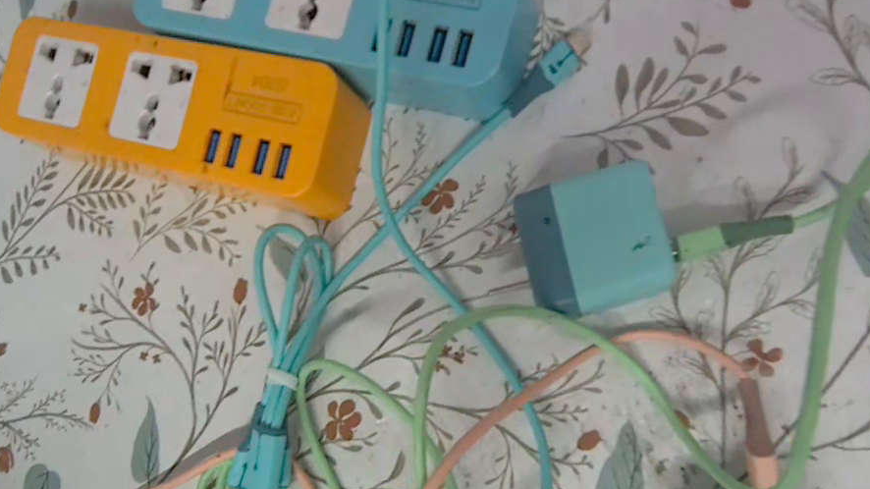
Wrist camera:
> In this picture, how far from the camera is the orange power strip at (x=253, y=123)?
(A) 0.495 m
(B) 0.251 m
(B)
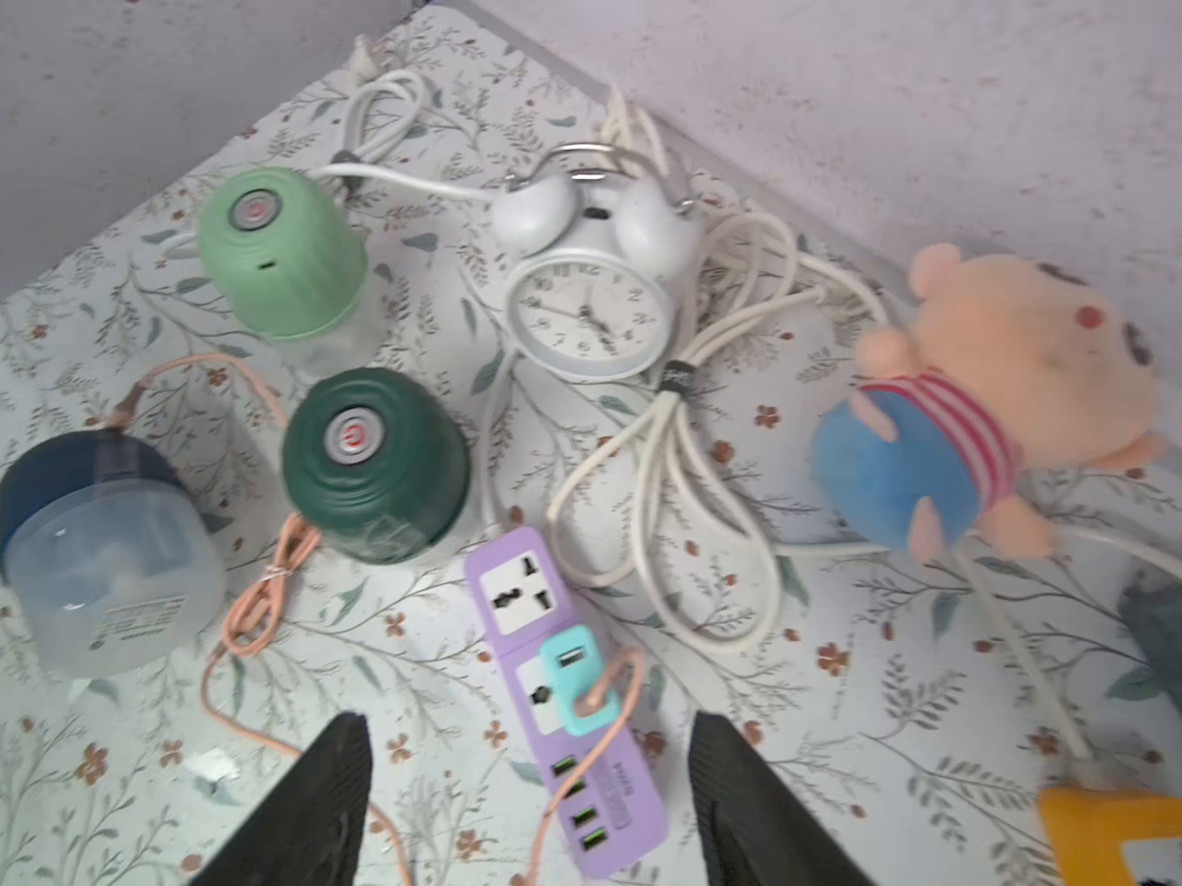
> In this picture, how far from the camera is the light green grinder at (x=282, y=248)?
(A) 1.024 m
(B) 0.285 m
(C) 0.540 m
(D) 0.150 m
(B)
